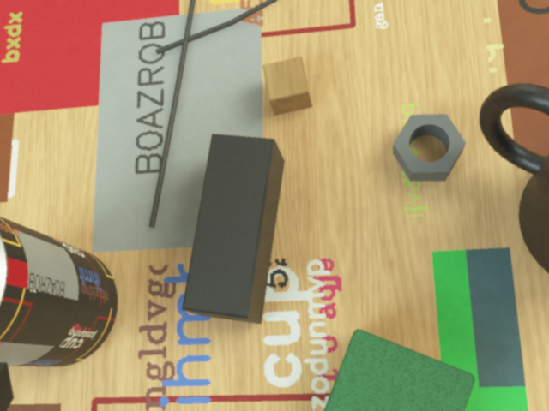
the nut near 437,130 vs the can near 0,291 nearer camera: The can.
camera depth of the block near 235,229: 0.32 metres.
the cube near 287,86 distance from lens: 0.36 metres.
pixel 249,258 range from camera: 0.32 metres.
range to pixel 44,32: 0.42 metres.
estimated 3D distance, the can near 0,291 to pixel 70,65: 0.20 metres.
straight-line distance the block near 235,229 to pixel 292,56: 0.12 metres.
